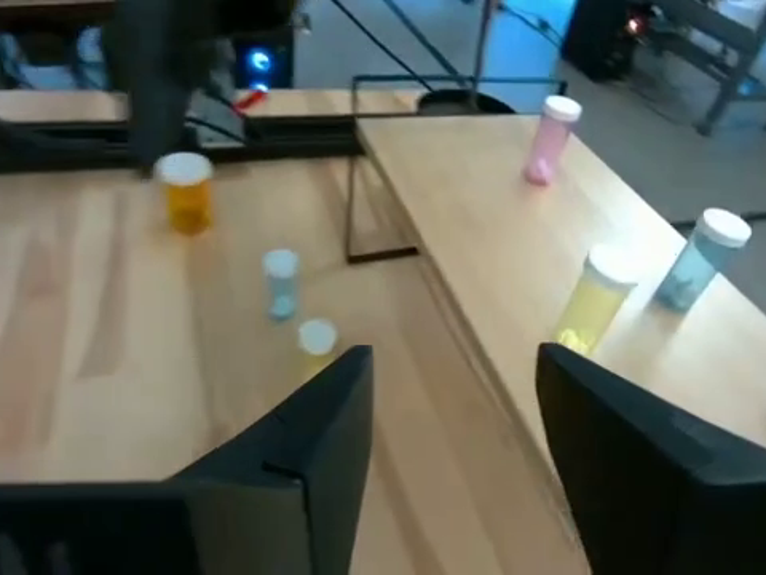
Edge to edge, the blue bottle seen at (720, 233) spans 0.022 m.
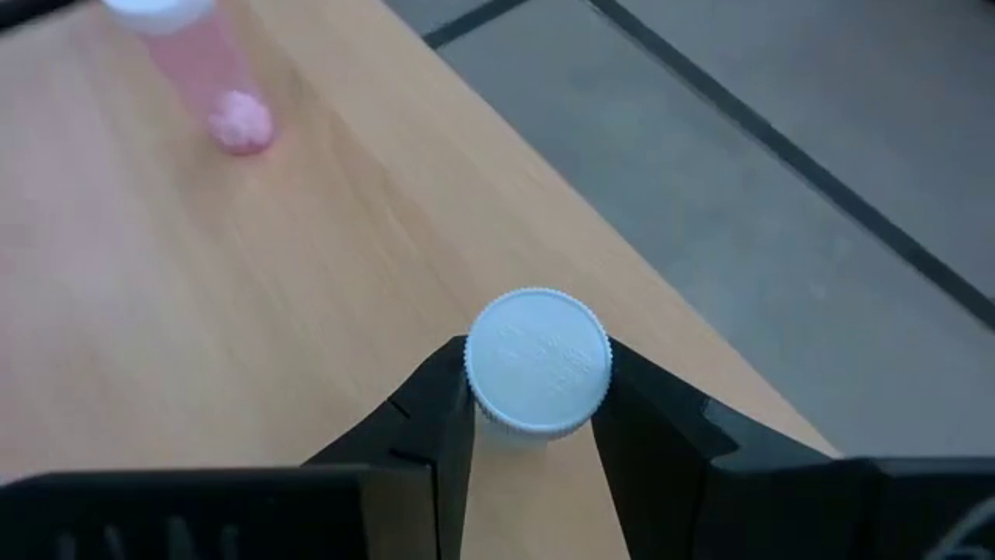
Edge to edge, the white cap seen at (537, 355) spans 0.026 m.
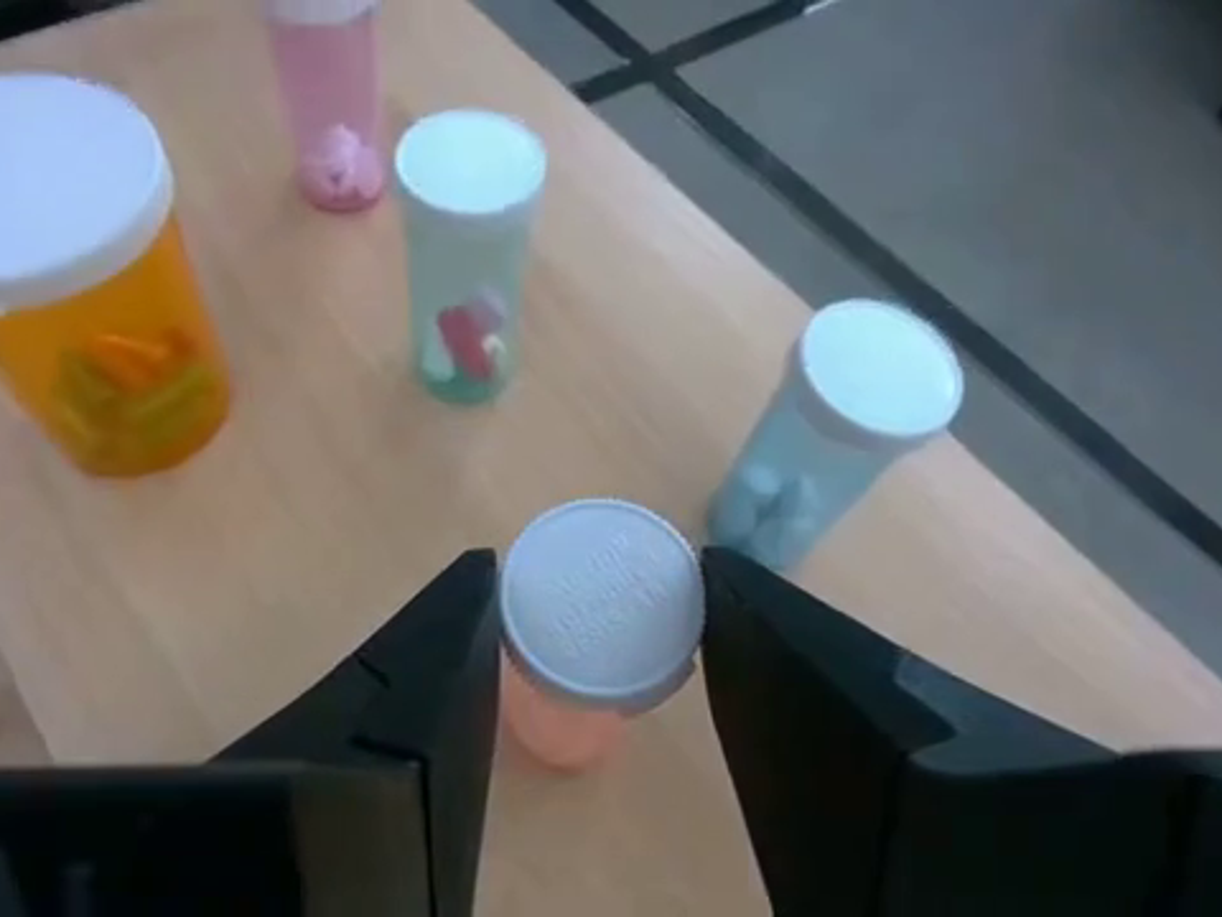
Edge to edge, the round white cap seen at (877, 373) spans 0.025 m.
